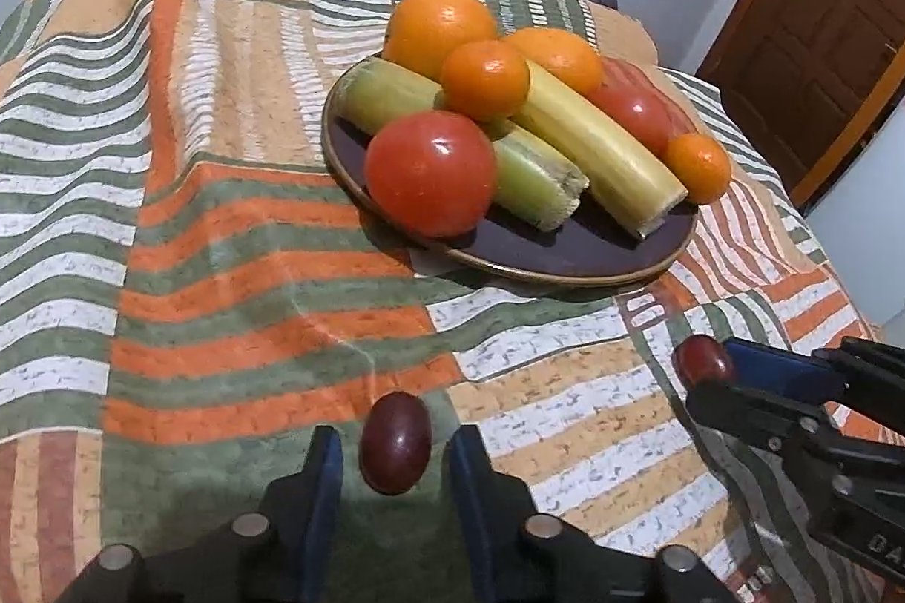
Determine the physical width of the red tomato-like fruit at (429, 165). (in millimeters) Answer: 44 mm
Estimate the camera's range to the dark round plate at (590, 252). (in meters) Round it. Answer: 0.18 m
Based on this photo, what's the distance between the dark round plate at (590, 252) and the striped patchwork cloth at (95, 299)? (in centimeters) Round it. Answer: 19 cm
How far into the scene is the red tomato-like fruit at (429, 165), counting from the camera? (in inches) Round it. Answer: 5 in
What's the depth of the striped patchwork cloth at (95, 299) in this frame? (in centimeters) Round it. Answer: 14 cm
